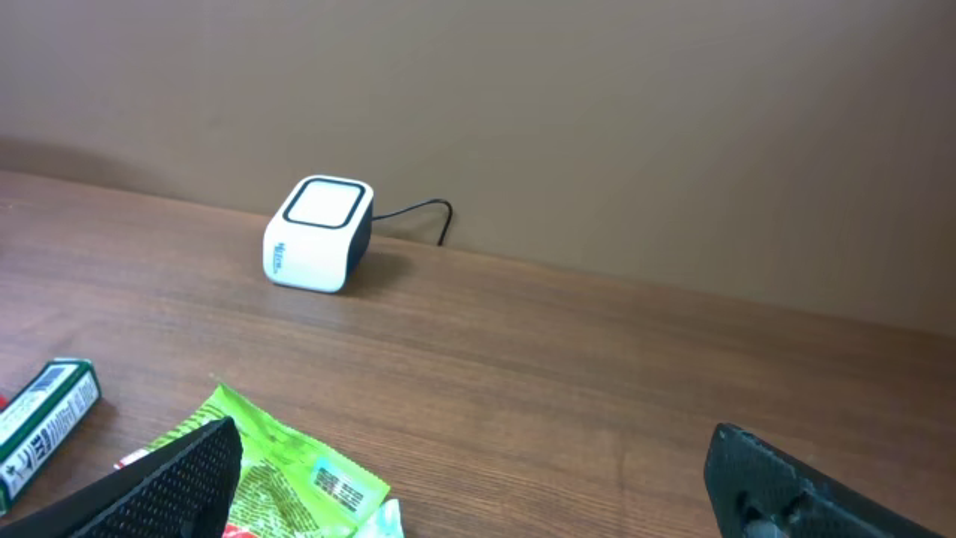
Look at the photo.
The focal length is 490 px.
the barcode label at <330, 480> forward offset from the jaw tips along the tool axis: 12.1 centimetres
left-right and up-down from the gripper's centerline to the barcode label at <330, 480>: Left by 7.9 centimetres, then down by 14.6 centimetres
